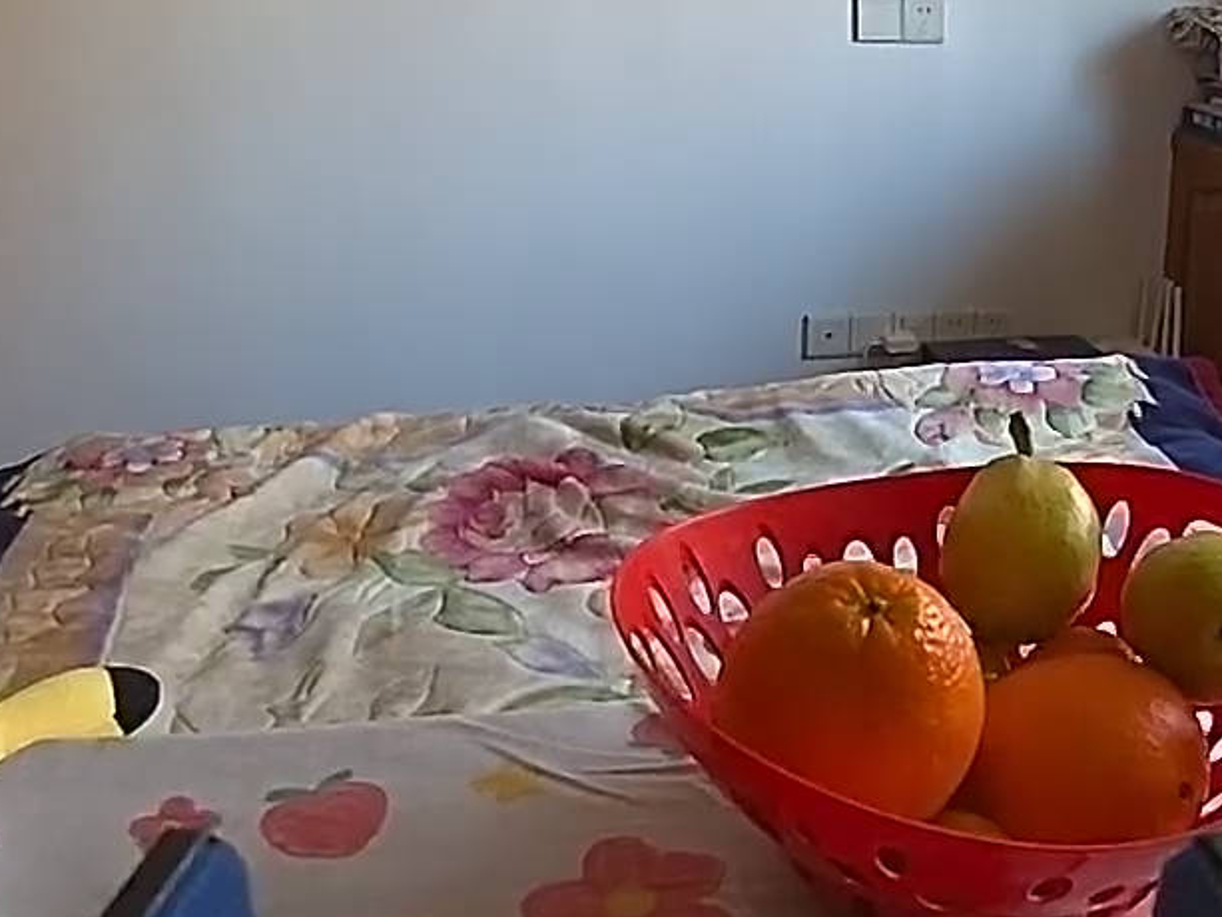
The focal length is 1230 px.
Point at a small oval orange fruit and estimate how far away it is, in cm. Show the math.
Position in the image: (846, 676)
Opposite edges: (748, 620), (978, 735)
Span in pixels = √((978 - 748)² + (735 - 620)²) = 257 px
Physical span ≈ 7.1 cm
Depth = focal length × physical span / span in pixels = 1230 × 7.1 / 257 = 34.0 cm
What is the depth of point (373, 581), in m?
1.15
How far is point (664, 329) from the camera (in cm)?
227.1
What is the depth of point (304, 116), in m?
1.98
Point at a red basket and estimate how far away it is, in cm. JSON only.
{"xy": [935, 882], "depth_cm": 30.7}
